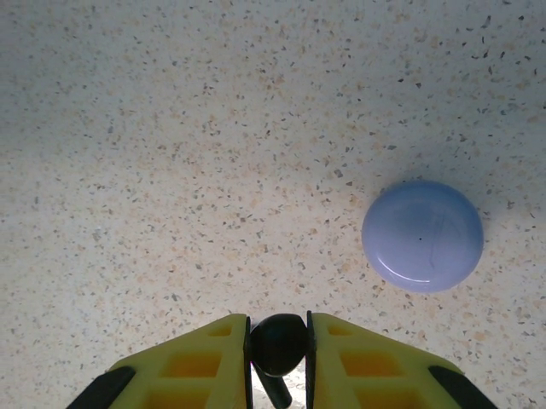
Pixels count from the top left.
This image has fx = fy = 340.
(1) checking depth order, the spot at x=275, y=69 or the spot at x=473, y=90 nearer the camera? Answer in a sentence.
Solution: Of the spot at x=275, y=69 and the spot at x=473, y=90, the camera is closer to the spot at x=473, y=90.
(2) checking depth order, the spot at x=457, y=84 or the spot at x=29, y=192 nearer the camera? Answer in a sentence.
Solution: Of the spot at x=457, y=84 and the spot at x=29, y=192, the camera is closer to the spot at x=457, y=84.
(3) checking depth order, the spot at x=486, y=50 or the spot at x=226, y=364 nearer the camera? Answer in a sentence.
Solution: Of the spot at x=486, y=50 and the spot at x=226, y=364, the camera is closer to the spot at x=226, y=364.
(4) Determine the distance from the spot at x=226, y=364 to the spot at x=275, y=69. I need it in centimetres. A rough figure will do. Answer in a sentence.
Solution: The straight-line distance between the spot at x=226, y=364 and the spot at x=275, y=69 is 16 centimetres.
